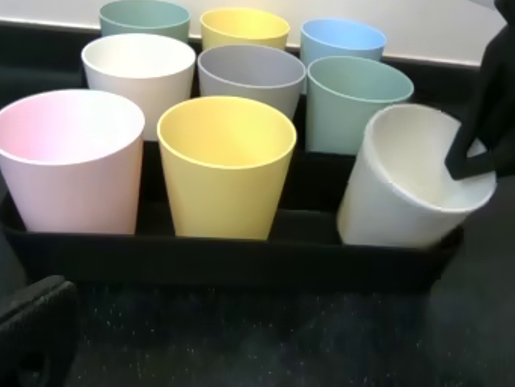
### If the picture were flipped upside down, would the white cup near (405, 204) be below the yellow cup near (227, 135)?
No.

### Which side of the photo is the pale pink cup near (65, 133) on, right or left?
Left.

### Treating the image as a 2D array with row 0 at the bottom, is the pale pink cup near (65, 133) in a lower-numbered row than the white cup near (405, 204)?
No.

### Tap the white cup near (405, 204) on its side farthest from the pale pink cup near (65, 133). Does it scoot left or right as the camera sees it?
Left.

